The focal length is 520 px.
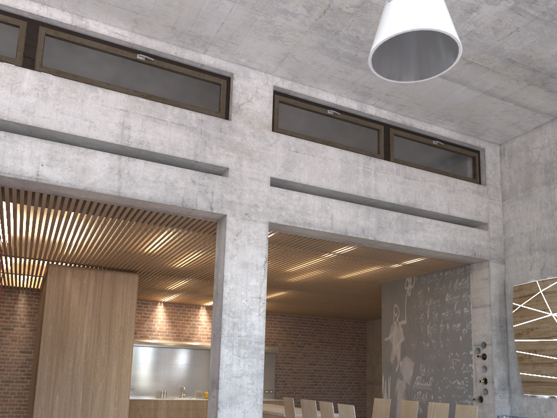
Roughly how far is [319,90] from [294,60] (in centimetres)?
69

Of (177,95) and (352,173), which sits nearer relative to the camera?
(177,95)

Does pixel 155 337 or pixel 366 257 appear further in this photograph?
pixel 155 337

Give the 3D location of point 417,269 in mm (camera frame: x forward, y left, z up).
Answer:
(8433, -2268, -992)

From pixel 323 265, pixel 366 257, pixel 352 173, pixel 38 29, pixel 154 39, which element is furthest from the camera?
pixel 323 265

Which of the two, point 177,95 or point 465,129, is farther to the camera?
point 465,129

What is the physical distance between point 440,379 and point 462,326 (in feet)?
3.13

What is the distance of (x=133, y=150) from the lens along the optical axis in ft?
18.7

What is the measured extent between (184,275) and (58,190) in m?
4.40

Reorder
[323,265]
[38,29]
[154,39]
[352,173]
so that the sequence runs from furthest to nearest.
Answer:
[323,265]
[352,173]
[154,39]
[38,29]

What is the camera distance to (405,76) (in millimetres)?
2859

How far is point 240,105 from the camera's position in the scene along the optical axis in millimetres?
6372

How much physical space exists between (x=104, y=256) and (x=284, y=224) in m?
3.48

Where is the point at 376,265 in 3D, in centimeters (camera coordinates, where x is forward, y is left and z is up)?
(817, -155, -89)

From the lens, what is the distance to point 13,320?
11.5 metres

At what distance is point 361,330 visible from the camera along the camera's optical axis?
15.7m

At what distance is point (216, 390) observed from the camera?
5.35 meters

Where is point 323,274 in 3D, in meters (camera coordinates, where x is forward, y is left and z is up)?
(9.01, -0.80, -1.14)

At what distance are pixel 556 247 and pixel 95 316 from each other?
23.5 ft

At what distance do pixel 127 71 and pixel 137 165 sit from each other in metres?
1.12

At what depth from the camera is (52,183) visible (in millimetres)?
5150

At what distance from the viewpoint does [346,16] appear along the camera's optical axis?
568cm

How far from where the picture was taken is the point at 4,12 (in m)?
5.52
